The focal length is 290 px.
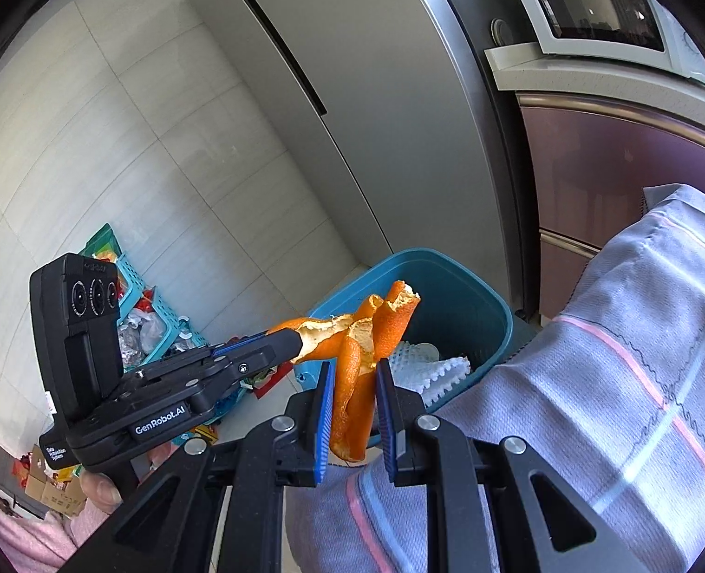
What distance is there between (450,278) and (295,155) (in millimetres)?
1048

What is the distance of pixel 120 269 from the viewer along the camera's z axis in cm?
76.8

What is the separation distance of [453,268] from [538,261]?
0.559m

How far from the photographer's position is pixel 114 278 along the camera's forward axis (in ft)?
0.503

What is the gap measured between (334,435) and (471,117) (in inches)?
20.09

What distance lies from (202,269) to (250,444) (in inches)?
49.16

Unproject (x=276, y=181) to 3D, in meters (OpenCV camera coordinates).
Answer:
(-0.333, -0.464, 1.170)

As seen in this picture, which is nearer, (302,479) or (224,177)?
(302,479)

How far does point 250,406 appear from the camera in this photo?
1.200m

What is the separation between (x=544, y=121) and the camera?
0.360 metres

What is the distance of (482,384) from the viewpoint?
0.459 ft

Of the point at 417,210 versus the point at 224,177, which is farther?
the point at 224,177

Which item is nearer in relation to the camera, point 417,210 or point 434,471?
point 434,471

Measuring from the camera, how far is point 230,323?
129.3cm

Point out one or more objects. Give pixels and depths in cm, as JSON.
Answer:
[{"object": "bin", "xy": [499, 313], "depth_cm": 22.0}]

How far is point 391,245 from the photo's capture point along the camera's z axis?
1054mm

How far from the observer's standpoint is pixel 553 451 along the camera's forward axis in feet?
0.289

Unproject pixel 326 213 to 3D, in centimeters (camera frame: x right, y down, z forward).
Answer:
(-12.6, -35.4, 134.6)
